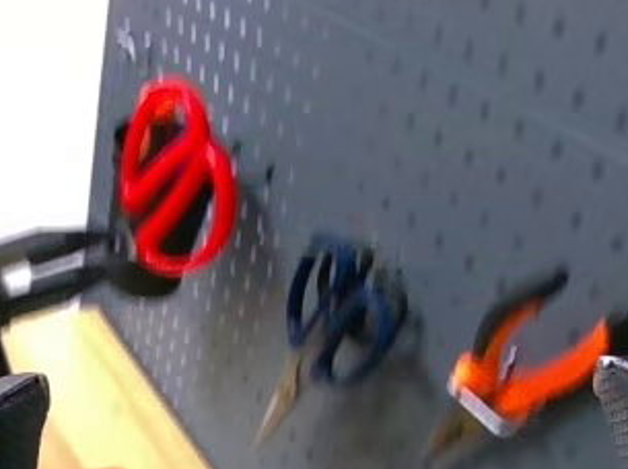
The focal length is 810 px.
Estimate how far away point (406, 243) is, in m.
0.462
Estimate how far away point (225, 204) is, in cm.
53.2
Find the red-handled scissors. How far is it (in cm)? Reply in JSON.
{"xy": [161, 190], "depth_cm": 51.8}
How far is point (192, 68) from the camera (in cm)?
64.4
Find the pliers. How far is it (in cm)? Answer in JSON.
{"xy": [499, 395], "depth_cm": 37.4}
